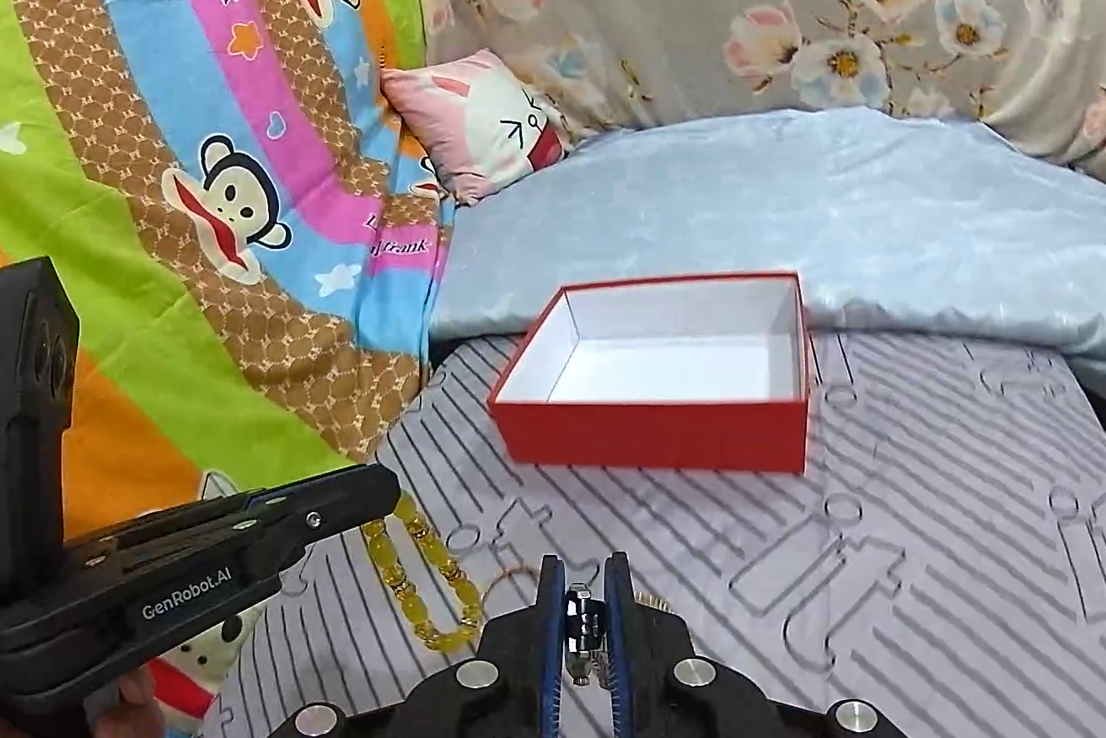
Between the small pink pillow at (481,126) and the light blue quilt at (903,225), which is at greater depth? the small pink pillow
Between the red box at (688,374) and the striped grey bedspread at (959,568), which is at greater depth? the red box
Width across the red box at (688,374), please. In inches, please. 10 inches
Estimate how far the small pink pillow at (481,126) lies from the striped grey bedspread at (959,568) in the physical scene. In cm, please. 106 centimetres
